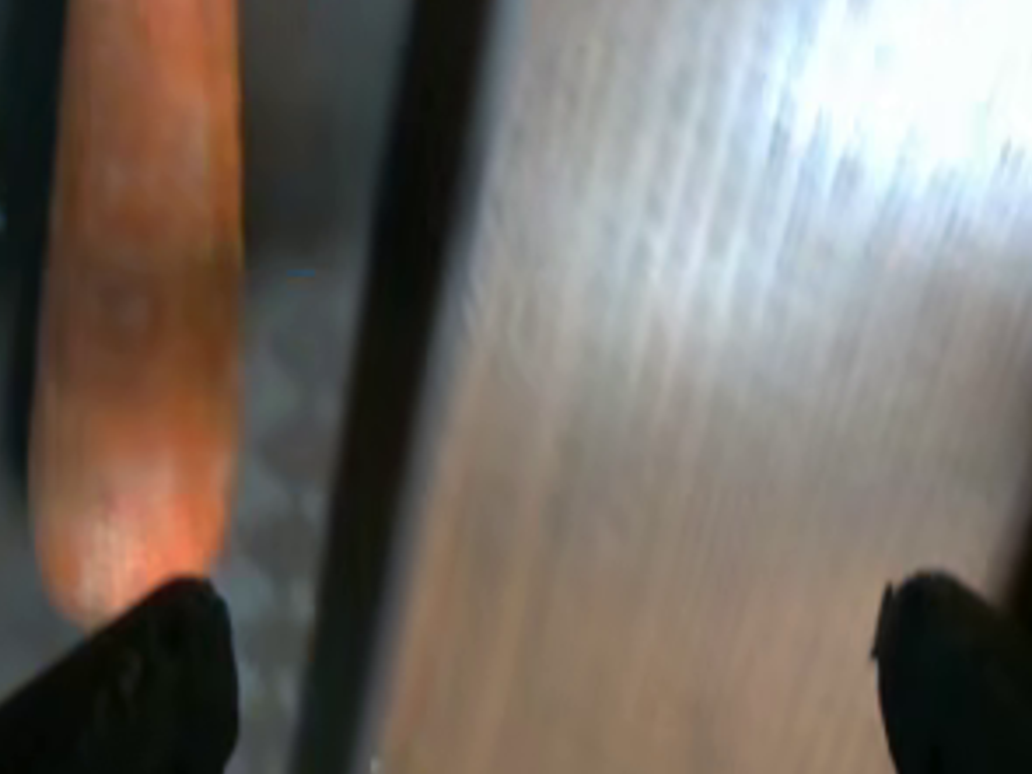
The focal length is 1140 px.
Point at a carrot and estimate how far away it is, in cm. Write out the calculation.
Pixel: (145, 197)
Edge pixels: (62, 113), (237, 122)
Size in pixels = sqrt((237 - 62)**2 + (122 - 113)**2) = 175 px
Real size ~ 2.1 cm
Depth = focal length * real size / size in pixels = 1140 * 2.1 / 175 = 13.7 cm
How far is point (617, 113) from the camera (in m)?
0.176
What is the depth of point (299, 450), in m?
0.179
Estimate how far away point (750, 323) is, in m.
0.189
